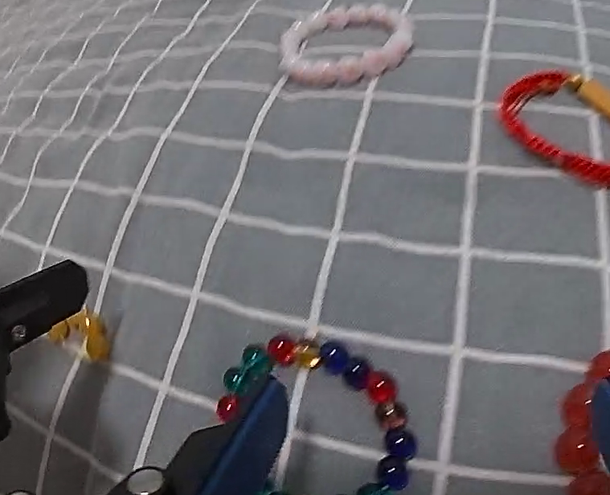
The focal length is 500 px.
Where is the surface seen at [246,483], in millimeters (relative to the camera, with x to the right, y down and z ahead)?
(-14, 46, 91)

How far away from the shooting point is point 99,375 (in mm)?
177

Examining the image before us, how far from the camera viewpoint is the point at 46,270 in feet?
0.499

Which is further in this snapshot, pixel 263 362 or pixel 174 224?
pixel 174 224

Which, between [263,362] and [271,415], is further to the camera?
[263,362]

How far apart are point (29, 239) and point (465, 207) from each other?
0.702 ft

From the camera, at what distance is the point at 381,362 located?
15.2cm

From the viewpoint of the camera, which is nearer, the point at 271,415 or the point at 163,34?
the point at 271,415

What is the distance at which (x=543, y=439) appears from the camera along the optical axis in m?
0.123

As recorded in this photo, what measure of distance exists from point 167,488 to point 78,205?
189mm

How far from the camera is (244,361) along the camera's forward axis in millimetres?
164

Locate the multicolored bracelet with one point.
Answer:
(319,430)

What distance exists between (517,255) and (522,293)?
0.049 feet

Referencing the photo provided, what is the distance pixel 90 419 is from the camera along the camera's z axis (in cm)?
16.7

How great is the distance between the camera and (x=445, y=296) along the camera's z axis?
15.7 cm

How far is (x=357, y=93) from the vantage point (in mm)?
221

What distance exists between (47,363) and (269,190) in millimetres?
120

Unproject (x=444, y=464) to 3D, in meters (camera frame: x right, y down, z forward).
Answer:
(0.037, 0.063, 0.128)
